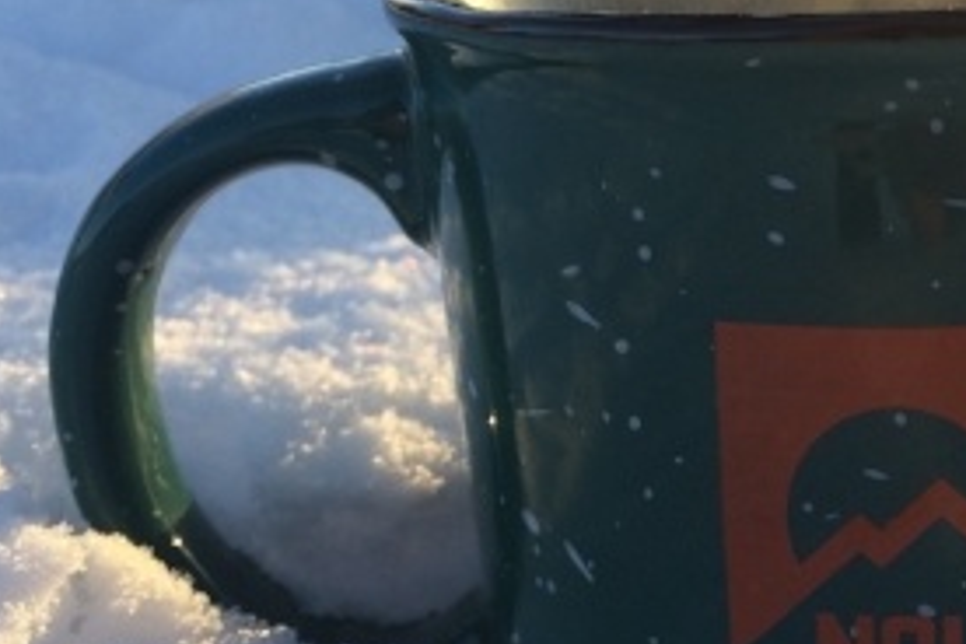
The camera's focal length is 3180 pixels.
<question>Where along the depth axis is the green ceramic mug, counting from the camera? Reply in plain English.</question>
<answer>Its depth is about 270 millimetres.</answer>
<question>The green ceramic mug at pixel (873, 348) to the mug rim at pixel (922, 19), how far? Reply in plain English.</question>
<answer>29 millimetres or so.</answer>
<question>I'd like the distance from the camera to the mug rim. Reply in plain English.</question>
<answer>It's about 259 millimetres away.</answer>
